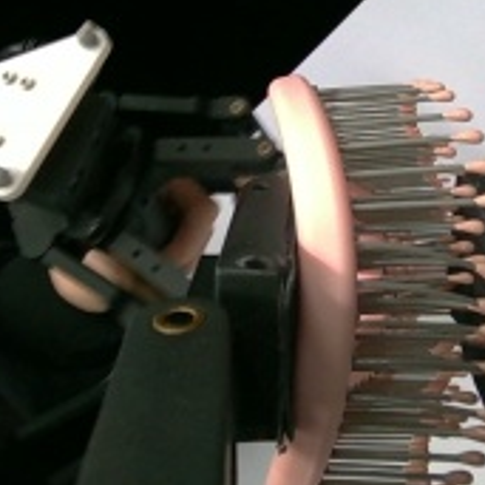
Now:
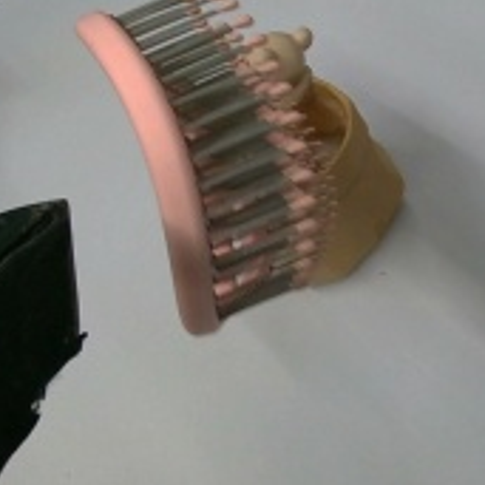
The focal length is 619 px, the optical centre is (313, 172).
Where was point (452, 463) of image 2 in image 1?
out of view
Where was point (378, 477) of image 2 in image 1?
out of view
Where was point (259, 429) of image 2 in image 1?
out of view
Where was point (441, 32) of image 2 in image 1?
out of view
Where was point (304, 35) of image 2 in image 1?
out of view
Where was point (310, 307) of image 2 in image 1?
out of view
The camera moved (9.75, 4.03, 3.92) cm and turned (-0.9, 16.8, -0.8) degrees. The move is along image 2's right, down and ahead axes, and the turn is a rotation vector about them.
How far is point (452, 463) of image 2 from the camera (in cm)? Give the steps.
In image 1: out of view, so can't triangulate
Estimated depth ≈ 24.8 cm
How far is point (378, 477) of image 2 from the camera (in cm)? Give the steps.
In image 1: out of view, so can't triangulate
Estimated depth ≈ 25.4 cm
